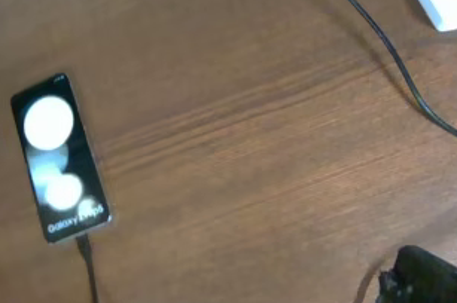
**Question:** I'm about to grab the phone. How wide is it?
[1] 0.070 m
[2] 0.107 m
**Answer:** [1] 0.070 m

